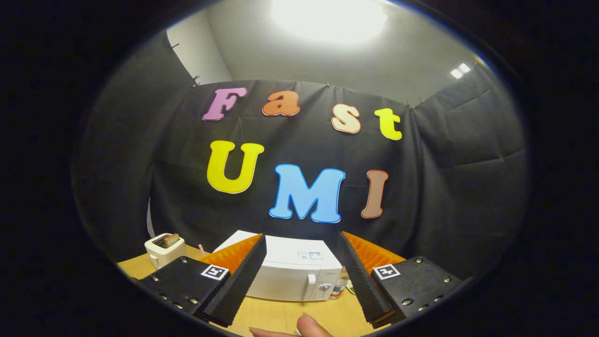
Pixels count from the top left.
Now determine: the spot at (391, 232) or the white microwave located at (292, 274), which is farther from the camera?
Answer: spot at (391, 232)
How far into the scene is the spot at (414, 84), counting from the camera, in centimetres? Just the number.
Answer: 127.8
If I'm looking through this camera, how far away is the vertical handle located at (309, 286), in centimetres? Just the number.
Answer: 34.8
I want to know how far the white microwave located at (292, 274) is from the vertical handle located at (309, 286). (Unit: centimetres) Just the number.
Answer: 7.9
